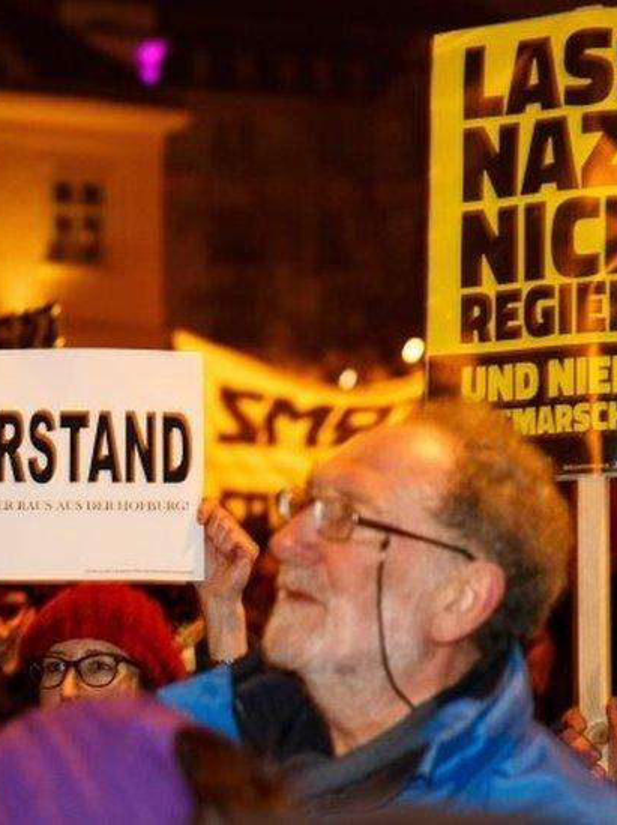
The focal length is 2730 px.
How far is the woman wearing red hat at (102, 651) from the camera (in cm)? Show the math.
Endpoints: (17, 653), (183, 653)
True size ≈ 39.6 cm
Size in the image = 183 - 17 = 166 px
Depth = focal length × true size / size in the image = 2730 × 39.6 / 166 = 651.3 cm
